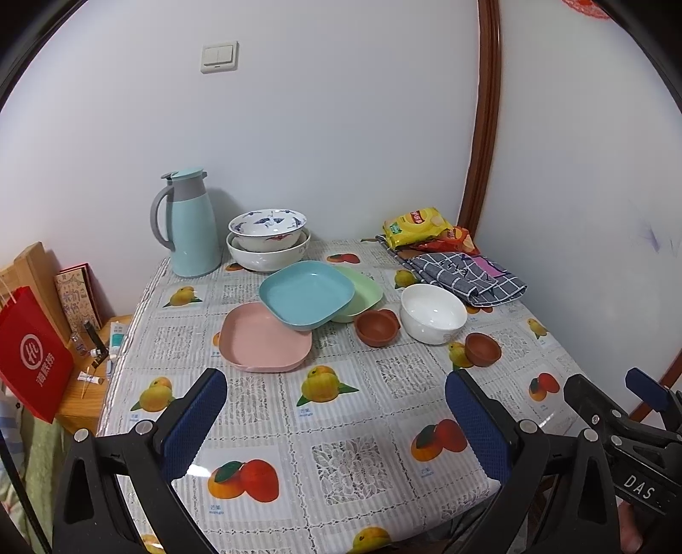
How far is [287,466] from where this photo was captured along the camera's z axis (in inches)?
9.78

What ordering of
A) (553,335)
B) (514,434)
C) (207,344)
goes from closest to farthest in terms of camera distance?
(514,434) < (207,344) < (553,335)

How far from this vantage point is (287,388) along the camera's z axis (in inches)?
13.29

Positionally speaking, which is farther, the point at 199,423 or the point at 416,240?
the point at 416,240

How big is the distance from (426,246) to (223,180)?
56.4cm

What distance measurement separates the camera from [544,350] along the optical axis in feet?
1.334

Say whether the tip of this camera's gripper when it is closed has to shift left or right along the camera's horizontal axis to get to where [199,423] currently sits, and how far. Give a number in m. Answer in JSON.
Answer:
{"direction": "left", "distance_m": 0.050}

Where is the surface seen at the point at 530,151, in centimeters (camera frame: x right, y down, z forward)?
(56.1, -42.1, 51.7)

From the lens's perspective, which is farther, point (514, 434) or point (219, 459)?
point (219, 459)

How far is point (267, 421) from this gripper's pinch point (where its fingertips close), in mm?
221

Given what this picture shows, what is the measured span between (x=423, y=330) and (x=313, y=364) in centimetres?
17.5

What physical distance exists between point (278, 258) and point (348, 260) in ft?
0.621

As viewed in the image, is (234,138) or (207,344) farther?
(234,138)

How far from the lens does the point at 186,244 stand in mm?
492

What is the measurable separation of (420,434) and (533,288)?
603 millimetres

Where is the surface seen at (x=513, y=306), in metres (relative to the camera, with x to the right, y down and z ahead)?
(0.427, 0.023, 0.532)

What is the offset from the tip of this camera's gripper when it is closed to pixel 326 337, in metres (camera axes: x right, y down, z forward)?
(-0.016, 0.032, 0.295)

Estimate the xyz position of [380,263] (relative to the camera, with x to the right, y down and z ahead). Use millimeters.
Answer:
(108, -83, 647)

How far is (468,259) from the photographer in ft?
1.987

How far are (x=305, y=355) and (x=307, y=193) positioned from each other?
1.534 feet

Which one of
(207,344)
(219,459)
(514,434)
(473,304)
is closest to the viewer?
(514,434)

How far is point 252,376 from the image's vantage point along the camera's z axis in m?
0.347

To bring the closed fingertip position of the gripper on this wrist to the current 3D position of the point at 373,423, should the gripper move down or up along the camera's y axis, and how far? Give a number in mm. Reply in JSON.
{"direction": "down", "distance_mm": 126}

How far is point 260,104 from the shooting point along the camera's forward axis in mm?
486

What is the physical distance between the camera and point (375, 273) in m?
0.585

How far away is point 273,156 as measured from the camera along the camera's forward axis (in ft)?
1.880

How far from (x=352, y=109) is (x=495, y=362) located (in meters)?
0.667
